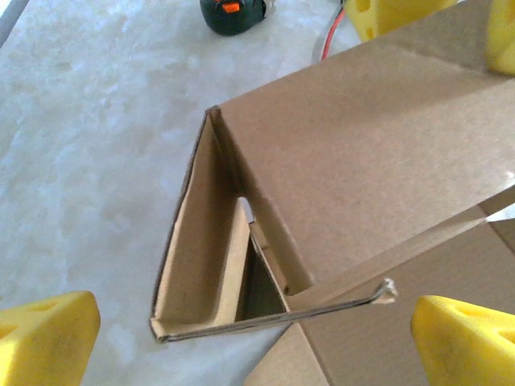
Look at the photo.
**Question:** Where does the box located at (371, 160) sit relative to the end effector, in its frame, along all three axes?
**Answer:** Right 1.0 inches, up 1.9 inches, back 0.1 inches

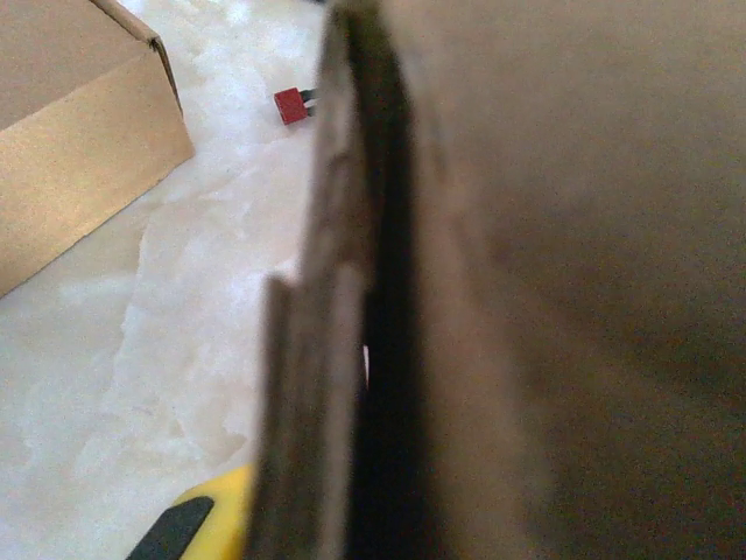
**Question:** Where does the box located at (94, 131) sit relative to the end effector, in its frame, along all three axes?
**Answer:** Left 3.6 inches, up 2.0 inches, forward 3.4 inches

